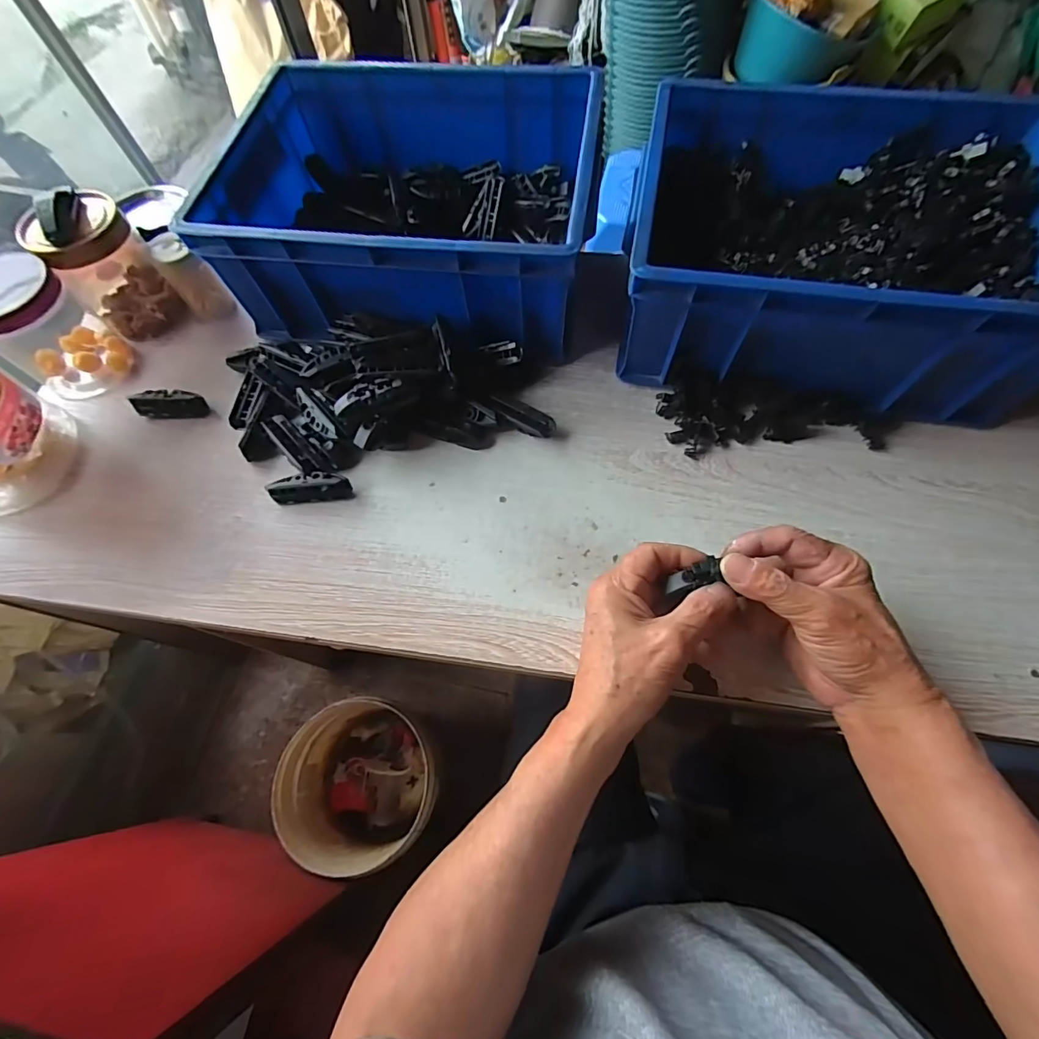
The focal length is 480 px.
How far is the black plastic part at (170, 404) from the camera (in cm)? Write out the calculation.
Edge pixels: (130, 404), (208, 404)
Physical size ≈ 7.6 cm
Apparent size = 208 - 130 = 78 px
Distance = focal length * physical size / apparent size = 480 * 7.6 / 78 = 46.8 cm
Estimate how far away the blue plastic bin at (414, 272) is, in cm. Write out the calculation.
Edge pixels: (177, 218), (592, 215)
Physical size ≈ 42.0 cm
Apparent size = sqrt((592 - 177)^2 + (218 - 215)^2) = 415 px
Distance = focal length * physical size / apparent size = 480 * 42.0 / 415 = 48.6 cm
